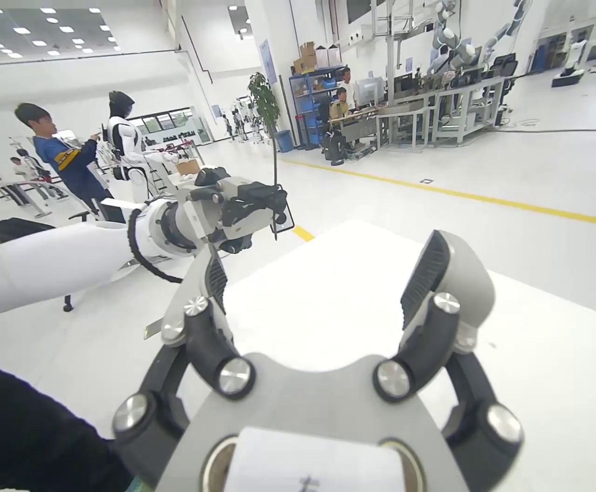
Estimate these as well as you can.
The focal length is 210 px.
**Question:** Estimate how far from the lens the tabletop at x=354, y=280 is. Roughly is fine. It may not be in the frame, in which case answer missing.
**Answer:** The depth is 0.5 m.

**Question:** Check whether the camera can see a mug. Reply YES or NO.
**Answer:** NO

